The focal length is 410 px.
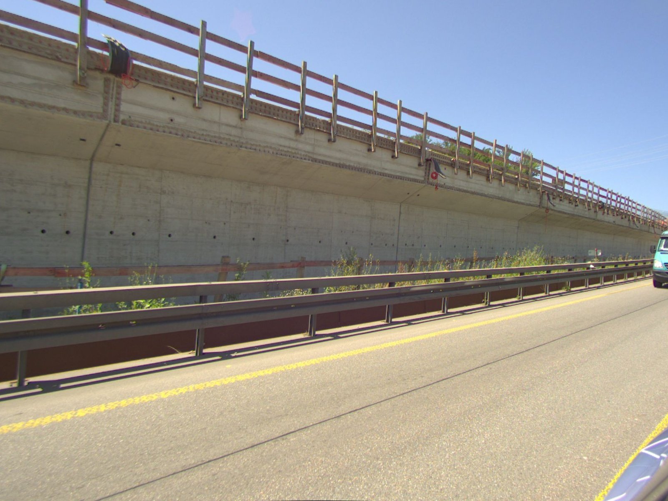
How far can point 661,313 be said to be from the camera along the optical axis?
9584 mm

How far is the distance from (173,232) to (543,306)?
366 inches

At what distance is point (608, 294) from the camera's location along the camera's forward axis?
1343cm

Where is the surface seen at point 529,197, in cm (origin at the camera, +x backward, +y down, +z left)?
(-1988, -241, -922)

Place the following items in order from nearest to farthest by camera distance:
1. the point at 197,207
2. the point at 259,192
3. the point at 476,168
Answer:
the point at 197,207 < the point at 259,192 < the point at 476,168

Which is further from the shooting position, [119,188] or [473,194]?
[473,194]

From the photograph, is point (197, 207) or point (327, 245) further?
point (327, 245)

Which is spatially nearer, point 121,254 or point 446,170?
point 121,254

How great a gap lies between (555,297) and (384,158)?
6523 mm

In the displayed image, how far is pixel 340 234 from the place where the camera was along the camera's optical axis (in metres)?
13.0

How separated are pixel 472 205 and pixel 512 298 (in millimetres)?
6429

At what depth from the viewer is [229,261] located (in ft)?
34.0

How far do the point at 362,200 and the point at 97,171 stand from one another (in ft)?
25.6

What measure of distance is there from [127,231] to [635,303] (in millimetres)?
12949

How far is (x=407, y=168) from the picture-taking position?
13.5 m

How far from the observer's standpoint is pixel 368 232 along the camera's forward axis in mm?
13859

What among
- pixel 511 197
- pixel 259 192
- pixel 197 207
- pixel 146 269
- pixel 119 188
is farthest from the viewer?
pixel 511 197

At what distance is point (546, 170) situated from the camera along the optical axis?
2084 centimetres

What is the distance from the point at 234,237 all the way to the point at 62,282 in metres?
3.87

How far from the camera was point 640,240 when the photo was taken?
142 ft

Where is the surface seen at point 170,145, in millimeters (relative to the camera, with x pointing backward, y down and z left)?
(-8468, -2090, 3401)

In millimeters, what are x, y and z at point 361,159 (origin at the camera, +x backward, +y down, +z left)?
(-11952, -2532, -778)

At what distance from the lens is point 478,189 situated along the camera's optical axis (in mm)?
16674
